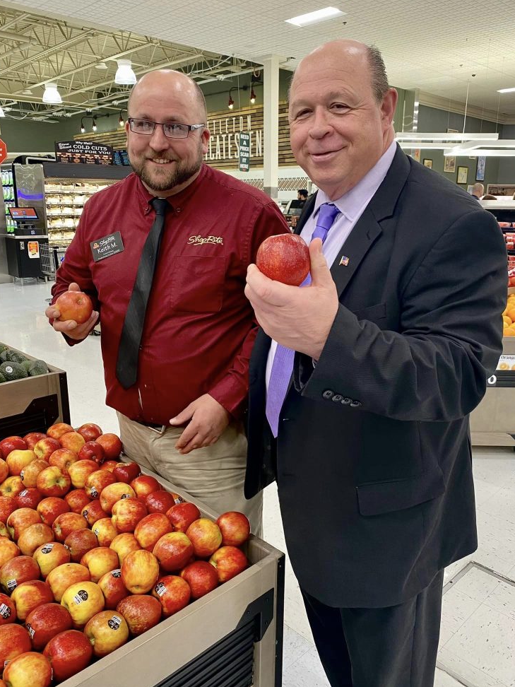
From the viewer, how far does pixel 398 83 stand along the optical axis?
532 inches

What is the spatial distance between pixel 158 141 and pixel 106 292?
576mm

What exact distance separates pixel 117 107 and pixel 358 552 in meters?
22.1

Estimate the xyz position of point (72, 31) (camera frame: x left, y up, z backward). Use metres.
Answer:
(4.48, 7.55, -12.86)

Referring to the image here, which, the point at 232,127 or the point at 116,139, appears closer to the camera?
the point at 232,127

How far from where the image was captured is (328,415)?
4.02 ft

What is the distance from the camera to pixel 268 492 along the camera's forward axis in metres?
3.42

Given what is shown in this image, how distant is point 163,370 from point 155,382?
60 millimetres

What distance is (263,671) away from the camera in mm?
1322

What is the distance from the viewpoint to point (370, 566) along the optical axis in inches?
49.0

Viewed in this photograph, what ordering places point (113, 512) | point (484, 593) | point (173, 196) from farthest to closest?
point (484, 593) → point (173, 196) → point (113, 512)

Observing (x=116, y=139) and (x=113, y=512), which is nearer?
(x=113, y=512)

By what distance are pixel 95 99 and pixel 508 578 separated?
20971 millimetres

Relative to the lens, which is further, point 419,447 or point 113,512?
point 113,512

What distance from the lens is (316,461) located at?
1272 mm

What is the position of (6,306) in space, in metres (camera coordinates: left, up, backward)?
(4.10, 0.61, -8.69)

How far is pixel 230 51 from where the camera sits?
424 inches

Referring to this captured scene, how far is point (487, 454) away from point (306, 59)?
3406mm

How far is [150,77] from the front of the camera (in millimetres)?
1802

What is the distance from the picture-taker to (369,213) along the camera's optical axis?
1176mm

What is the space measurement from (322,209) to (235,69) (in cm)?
1426

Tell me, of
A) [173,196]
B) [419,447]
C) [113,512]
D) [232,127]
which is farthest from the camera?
[232,127]

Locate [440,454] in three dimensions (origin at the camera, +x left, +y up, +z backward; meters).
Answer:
(-0.44, -0.27, -1.26)
